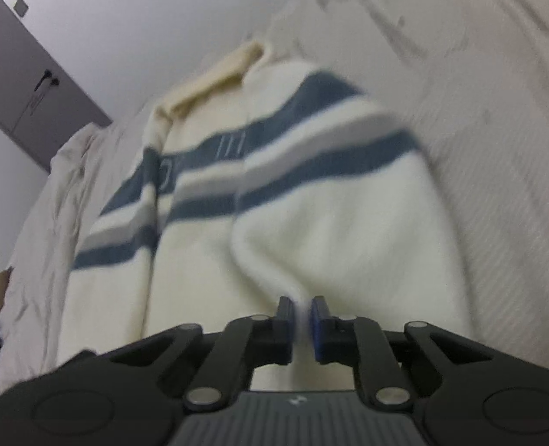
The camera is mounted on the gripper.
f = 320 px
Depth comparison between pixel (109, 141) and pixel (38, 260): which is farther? pixel (109, 141)
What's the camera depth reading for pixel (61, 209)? about 75.2 cm
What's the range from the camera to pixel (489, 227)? about 18.8 cm
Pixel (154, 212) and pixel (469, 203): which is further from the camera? pixel (154, 212)
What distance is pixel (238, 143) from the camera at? about 39.5 cm
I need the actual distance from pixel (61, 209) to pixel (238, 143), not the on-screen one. about 65.4 cm
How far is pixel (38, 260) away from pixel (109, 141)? about 41.4 cm
